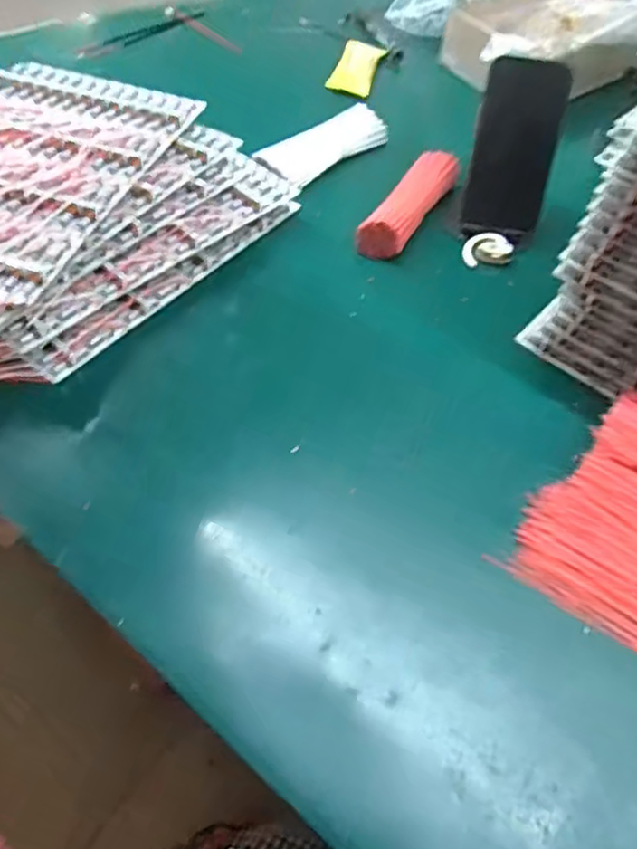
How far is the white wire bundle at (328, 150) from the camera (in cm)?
68.4
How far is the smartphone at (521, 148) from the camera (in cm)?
59.3
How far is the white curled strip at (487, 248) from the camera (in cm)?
61.1
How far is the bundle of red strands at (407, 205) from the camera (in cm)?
63.1
